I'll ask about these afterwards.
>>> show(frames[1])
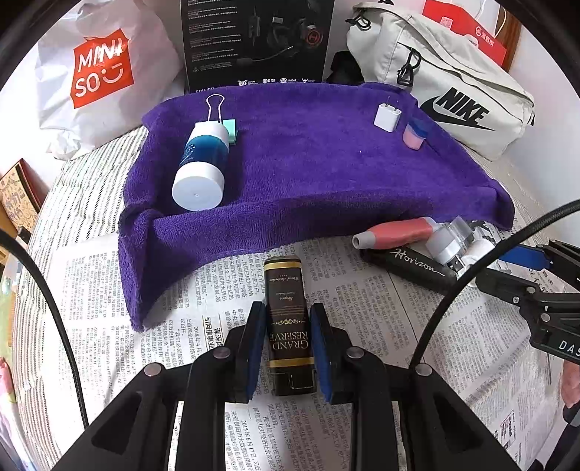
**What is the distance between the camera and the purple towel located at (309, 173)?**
Approximately 18.4 centimeters.

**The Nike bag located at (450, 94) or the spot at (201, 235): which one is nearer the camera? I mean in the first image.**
The spot at (201, 235) is closer to the camera.

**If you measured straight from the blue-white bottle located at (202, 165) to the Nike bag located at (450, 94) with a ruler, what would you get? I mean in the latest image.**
approx 35.2 centimeters

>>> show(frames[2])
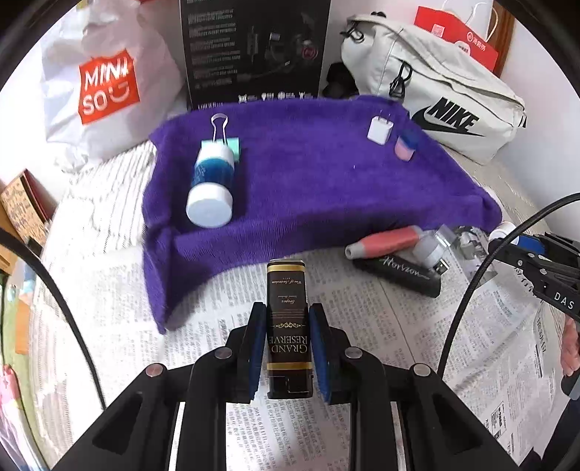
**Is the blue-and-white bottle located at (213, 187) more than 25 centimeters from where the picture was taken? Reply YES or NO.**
NO

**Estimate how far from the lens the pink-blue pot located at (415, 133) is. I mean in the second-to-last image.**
Roughly 21.2 centimeters from the viewpoint.

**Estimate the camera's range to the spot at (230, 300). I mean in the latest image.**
I'd estimate 14.8 centimeters.

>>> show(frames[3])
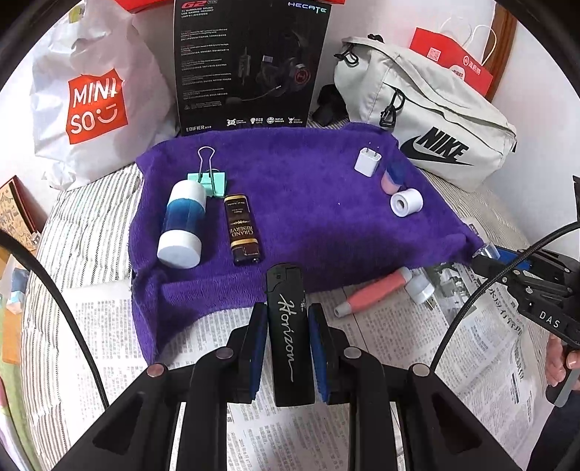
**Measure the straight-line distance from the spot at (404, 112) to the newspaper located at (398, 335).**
The distance is about 30.3 centimeters.

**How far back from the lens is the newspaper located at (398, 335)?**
Around 16.4 centimeters.

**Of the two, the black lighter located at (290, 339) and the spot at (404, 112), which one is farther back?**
the spot at (404, 112)

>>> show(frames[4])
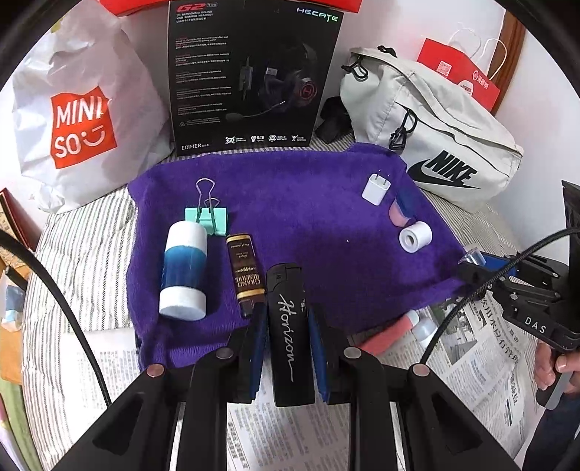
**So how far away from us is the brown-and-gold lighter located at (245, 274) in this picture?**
The camera is 18.0 centimeters from the brown-and-gold lighter located at (245, 274).

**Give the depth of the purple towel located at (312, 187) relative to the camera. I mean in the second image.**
I'd estimate 21.0 centimeters.

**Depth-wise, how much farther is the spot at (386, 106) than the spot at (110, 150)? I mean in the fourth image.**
8.4 centimeters behind.

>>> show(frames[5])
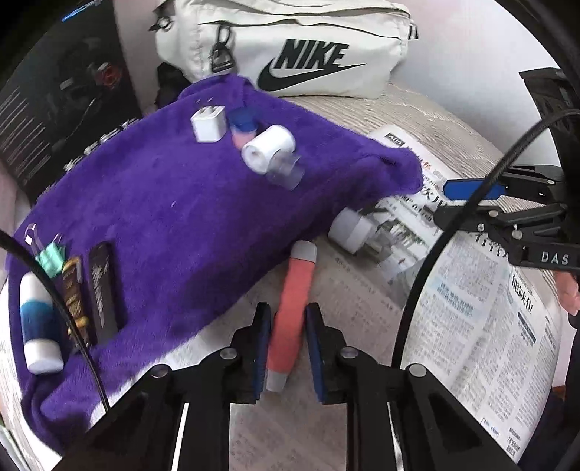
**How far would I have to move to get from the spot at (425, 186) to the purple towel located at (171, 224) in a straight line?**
approx 21.9 centimeters

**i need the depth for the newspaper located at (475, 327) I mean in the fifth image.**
11.1 centimeters, roughly.

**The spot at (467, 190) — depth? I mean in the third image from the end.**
The spot at (467, 190) sits about 34.0 centimeters away.

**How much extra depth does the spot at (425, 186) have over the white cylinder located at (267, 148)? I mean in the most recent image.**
2.6 centimeters.

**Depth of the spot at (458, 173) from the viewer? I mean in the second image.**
It's roughly 21.2 centimeters from the lens.

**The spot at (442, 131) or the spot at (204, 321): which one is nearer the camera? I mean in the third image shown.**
The nearer one is the spot at (204, 321).

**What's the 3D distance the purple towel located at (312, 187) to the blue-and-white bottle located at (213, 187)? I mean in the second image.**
Straight line: 9.4 centimeters.

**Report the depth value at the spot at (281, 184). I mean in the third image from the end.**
Approximately 25.2 centimeters.

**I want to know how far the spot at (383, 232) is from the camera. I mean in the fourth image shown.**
Depth: 25.0 centimeters.

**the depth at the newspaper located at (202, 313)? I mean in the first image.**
Maybe 11.9 centimeters.

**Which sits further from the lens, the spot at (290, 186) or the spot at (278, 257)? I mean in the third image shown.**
Probably the spot at (290, 186).

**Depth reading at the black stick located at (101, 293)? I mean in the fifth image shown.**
10.7 centimeters from the camera.

